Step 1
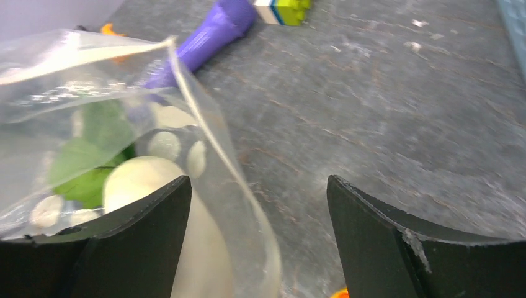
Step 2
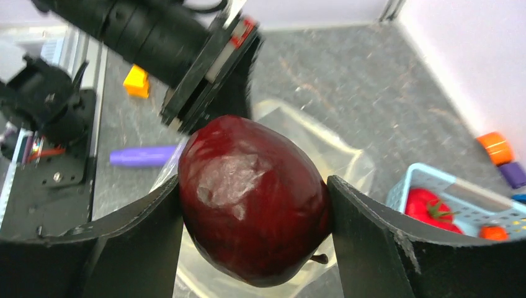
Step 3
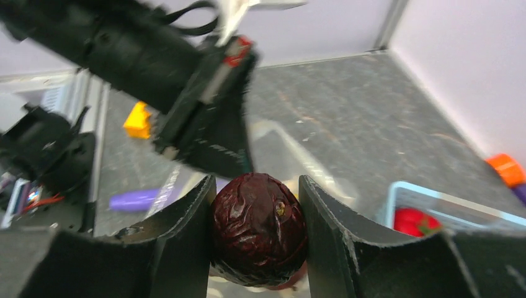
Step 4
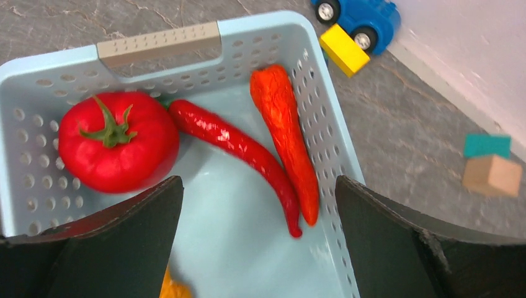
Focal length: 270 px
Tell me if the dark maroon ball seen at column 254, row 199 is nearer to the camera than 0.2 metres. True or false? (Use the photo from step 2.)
True
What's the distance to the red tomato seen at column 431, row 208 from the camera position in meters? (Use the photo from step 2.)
0.373 metres
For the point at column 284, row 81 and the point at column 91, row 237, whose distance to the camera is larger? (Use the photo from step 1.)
The point at column 284, row 81
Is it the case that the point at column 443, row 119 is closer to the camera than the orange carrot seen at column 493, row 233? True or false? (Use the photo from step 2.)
False
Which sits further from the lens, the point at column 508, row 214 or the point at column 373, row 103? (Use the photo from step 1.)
The point at column 373, row 103
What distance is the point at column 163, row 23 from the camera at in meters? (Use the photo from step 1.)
0.445 metres
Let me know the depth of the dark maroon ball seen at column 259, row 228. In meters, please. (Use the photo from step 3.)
0.107 metres
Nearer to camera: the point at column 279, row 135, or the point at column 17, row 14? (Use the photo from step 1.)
The point at column 279, row 135
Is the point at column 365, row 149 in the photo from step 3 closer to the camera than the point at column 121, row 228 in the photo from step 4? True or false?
False
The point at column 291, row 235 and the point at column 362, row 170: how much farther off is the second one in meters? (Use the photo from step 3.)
0.379 metres
